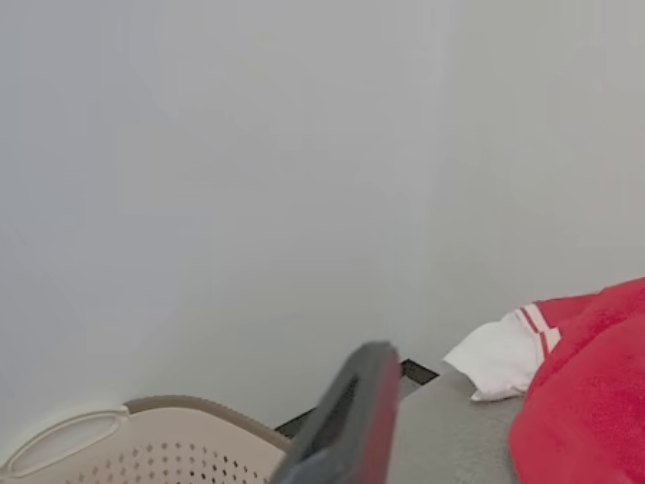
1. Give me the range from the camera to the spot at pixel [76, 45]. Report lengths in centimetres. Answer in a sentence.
The depth of the spot at pixel [76, 45] is 64.7 cm.
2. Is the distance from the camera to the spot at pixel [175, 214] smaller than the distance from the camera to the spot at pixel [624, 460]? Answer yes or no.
No
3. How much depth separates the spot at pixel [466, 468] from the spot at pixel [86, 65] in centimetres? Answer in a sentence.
The depth of the spot at pixel [86, 65] exceeds that of the spot at pixel [466, 468] by 29.0 cm.
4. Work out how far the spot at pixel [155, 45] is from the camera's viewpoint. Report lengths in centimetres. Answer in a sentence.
The spot at pixel [155, 45] lies at roughly 68.6 cm from the camera.
